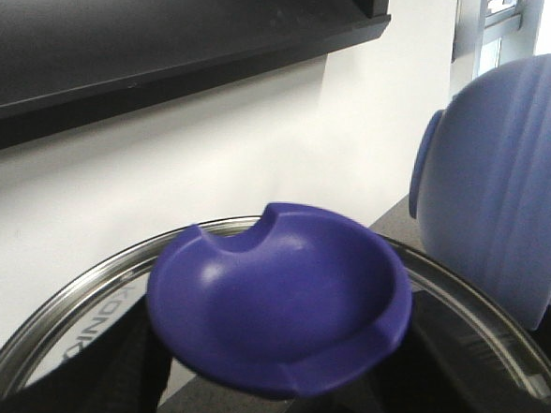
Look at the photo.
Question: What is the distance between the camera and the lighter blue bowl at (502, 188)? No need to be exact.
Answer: ~21 cm

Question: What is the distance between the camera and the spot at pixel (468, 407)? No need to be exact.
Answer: ~9 cm

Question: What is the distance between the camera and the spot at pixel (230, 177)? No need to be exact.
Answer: ~45 cm

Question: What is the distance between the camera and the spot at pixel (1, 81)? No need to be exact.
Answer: ~23 cm

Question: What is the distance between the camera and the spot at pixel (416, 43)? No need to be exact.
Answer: ~69 cm

